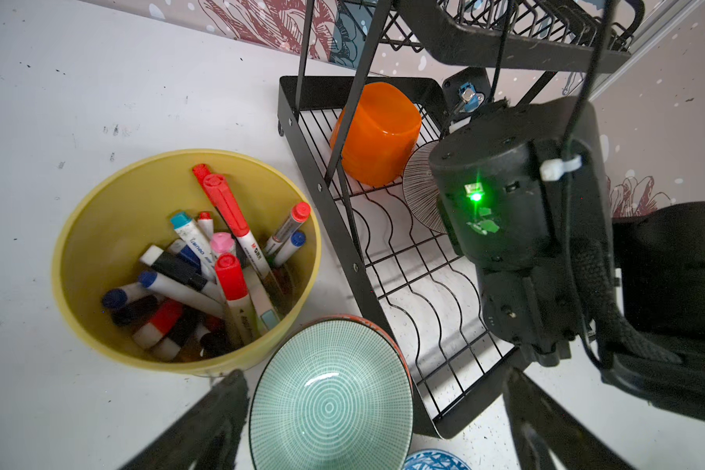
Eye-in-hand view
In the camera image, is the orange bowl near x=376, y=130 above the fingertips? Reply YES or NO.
YES
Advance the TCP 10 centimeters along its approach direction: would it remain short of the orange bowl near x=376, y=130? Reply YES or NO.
YES
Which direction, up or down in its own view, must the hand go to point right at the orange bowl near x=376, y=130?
up
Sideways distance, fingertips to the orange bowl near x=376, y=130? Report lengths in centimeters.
0.7 centimeters right
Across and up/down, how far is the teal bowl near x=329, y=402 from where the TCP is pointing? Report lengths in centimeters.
3.6 centimeters left, 13.5 centimeters down
